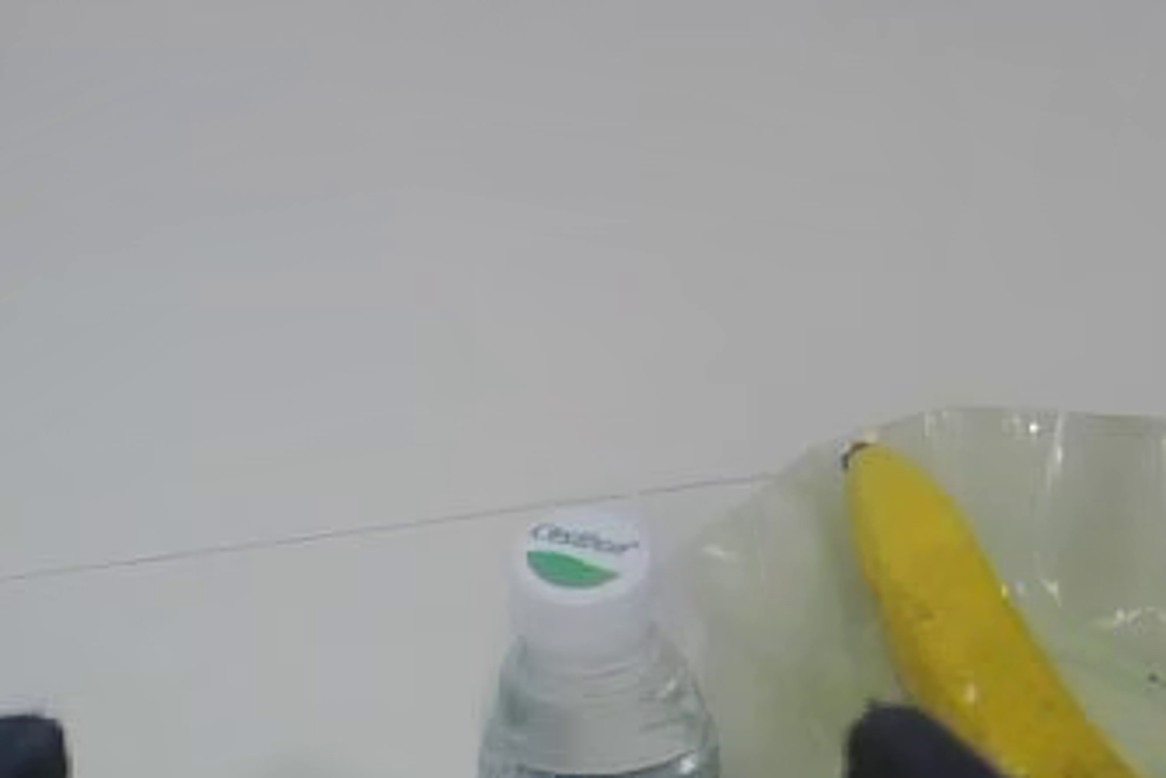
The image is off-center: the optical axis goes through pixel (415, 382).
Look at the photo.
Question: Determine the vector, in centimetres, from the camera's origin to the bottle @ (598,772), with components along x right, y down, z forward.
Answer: 4.1, 8.7, 38.2

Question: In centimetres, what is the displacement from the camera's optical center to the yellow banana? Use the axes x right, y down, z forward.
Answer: 16.4, 8.2, 51.0

